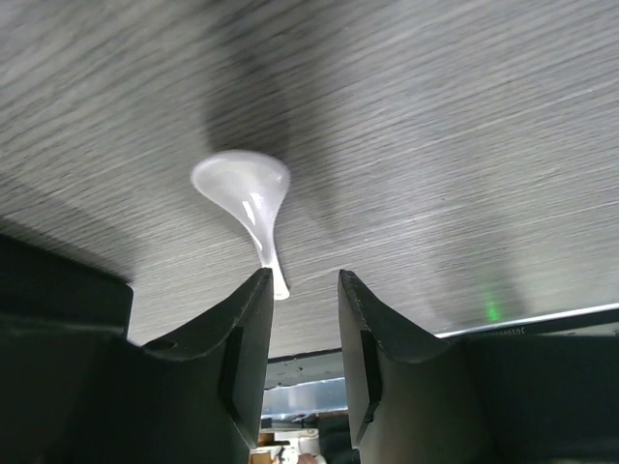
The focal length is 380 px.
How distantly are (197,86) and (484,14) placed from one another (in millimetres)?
63

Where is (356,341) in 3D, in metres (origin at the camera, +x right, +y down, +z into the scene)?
(0.011, 0.026, 0.090)

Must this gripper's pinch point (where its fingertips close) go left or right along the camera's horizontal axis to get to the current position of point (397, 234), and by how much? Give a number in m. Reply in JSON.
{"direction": "right", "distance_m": 0.038}

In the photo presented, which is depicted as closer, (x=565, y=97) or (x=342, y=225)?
(x=565, y=97)

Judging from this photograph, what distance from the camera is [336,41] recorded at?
0.079 metres

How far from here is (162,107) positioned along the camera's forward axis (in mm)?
91

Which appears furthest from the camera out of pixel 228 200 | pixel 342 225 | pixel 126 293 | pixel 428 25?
pixel 126 293

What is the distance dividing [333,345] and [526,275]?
16.4 centimetres

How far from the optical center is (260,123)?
97mm

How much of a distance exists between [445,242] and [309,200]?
6.9cm

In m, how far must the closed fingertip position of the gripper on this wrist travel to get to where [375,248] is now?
0.036

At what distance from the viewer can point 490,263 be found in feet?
0.613

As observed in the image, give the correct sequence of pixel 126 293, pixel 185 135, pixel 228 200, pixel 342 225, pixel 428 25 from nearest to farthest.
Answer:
pixel 428 25
pixel 185 135
pixel 228 200
pixel 342 225
pixel 126 293

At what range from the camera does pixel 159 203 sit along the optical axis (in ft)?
0.407

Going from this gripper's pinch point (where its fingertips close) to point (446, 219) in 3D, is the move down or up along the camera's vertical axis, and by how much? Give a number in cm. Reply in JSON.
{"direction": "up", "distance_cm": 2.3}

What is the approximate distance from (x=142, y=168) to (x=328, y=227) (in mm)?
68

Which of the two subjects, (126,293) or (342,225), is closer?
(342,225)

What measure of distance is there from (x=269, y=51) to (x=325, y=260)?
10.5cm

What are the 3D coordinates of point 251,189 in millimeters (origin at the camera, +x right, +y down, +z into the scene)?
(-18, -13, 115)

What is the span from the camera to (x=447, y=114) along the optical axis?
9.8cm

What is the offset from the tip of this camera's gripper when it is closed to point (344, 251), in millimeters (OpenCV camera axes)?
(17, -9, 15)

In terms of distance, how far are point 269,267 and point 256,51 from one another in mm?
102

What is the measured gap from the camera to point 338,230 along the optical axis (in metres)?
0.147

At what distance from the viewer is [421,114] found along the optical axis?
98 millimetres

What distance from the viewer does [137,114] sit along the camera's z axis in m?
0.092

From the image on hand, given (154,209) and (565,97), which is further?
(154,209)

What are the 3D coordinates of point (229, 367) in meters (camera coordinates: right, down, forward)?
(-0.015, 0.026, 0.072)
